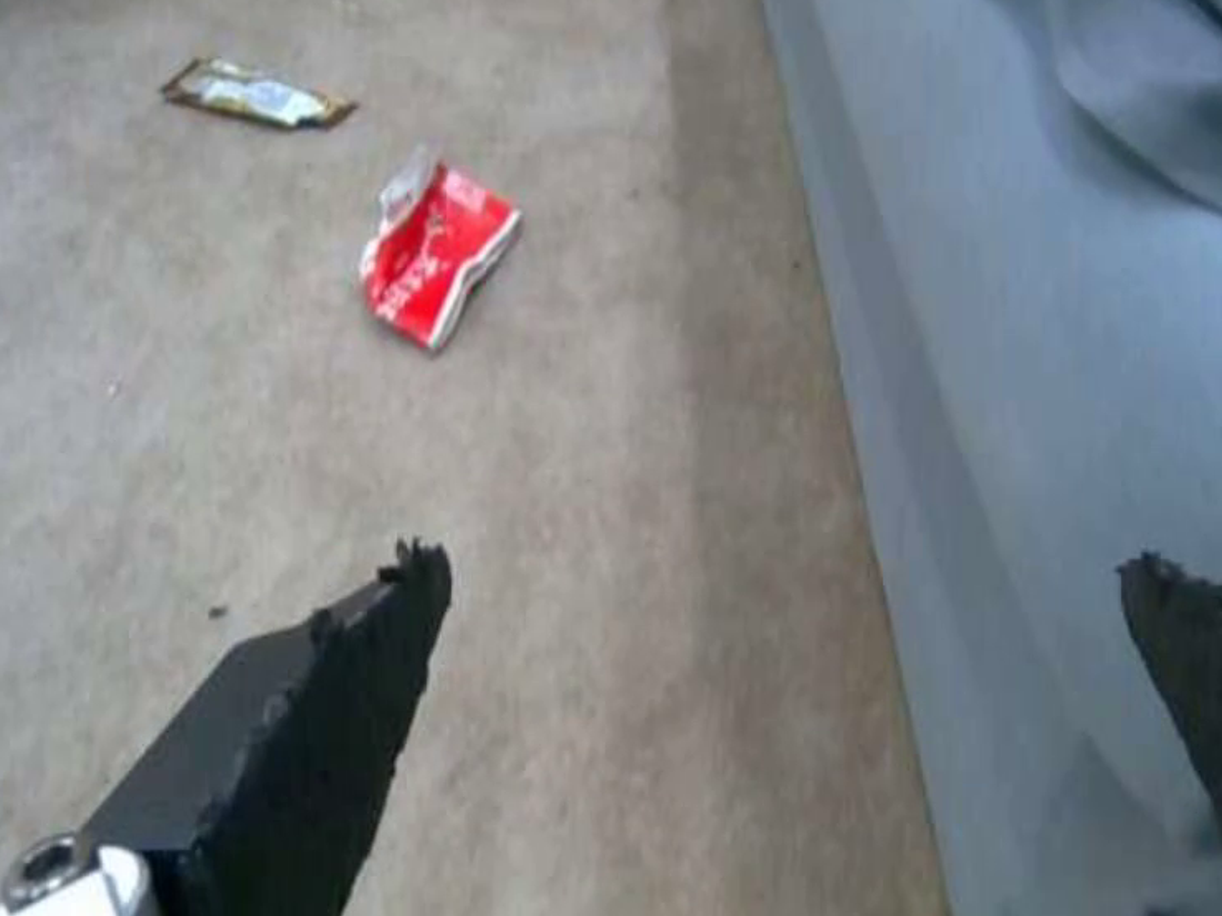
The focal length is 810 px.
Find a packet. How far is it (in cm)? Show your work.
Location: (435, 248)
Edges: (379, 319), (472, 179)
Apparent size = √((472 - 379)² + (319 - 179)²) = 168 px
True size ≈ 15.3 cm
Depth = focal length · true size / apparent size = 810 · 15.3 / 168 = 73.8 cm
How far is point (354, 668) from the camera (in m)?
0.093
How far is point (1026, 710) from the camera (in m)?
0.303
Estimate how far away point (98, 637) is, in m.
0.501
